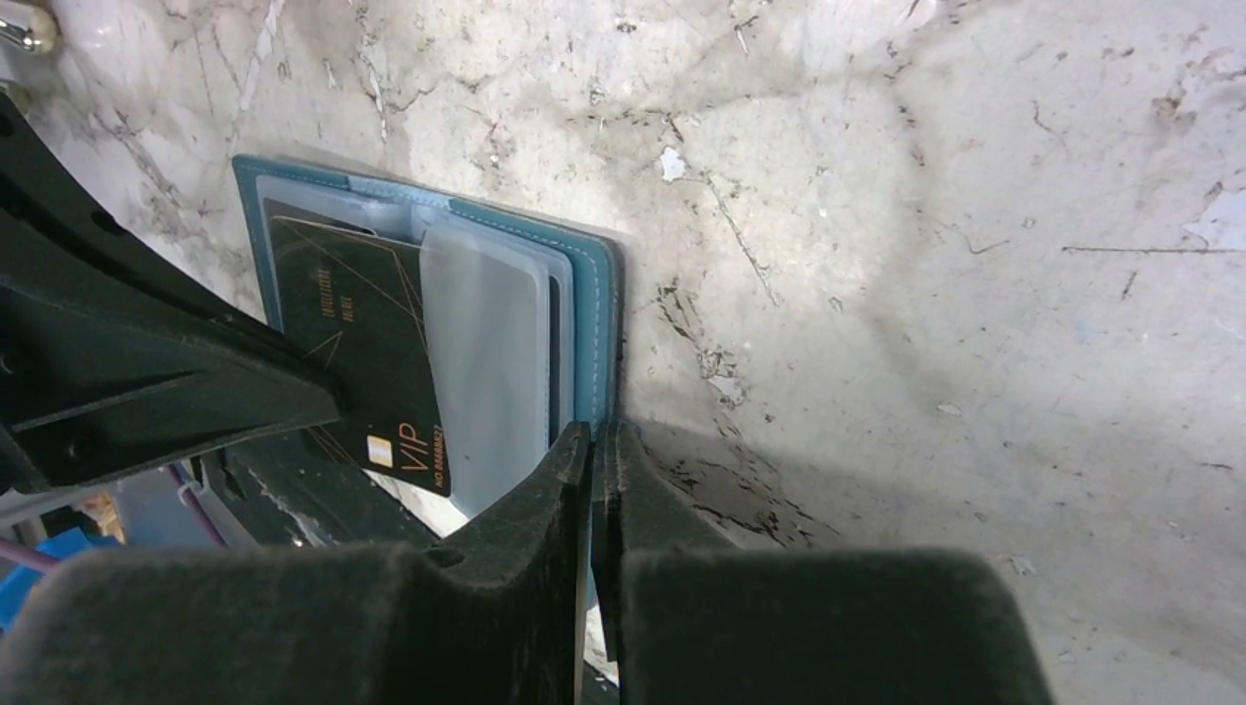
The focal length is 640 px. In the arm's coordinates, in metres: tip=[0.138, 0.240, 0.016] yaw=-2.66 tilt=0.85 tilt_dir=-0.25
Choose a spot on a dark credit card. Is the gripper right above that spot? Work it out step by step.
Dark credit card: at (348, 272)
Going straight down, the gripper lands at: (618, 424)
Offset right in the image ~ -0.085 m
Offset up in the image ~ 0.029 m
Image right, in the arm's axes = (cos(yaw), sin(yaw)) = (cos(-2.66), sin(-2.66)) = (-0.886, -0.463)
Image up, in the arm's axes = (-sin(yaw), cos(yaw)) = (0.463, -0.886)
Move = offset right * image right + offset up * image up = -0.085 * (-0.886, -0.463) + 0.029 * (0.463, -0.886) = (0.089, 0.014) m
Goal = tip + move = (0.138, 0.240) + (0.089, 0.014) = (0.227, 0.254) m
Distance to move = sqrt(0.089**2 + 0.014**2) = 0.090 m
Lined up (within 0.02 m)? 0.090 >= 0.02, so no
